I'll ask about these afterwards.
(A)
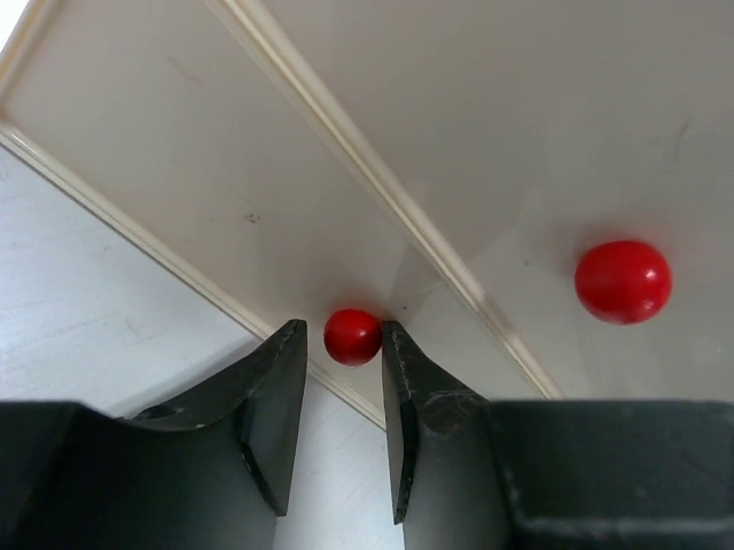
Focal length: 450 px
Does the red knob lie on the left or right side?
right
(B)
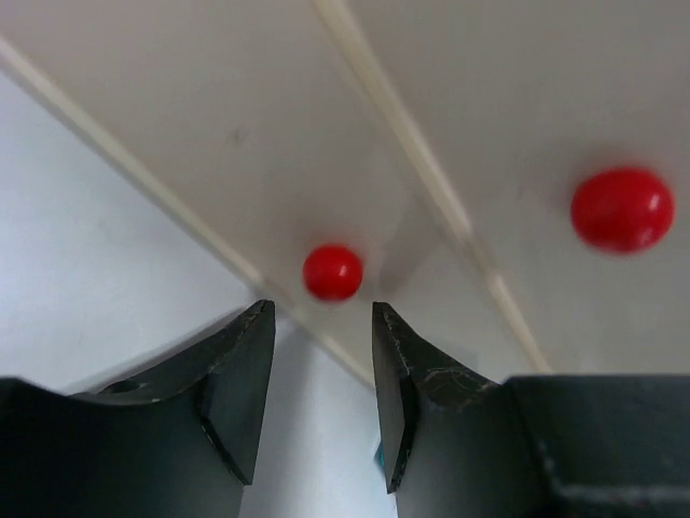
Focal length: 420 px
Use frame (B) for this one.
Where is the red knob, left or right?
right
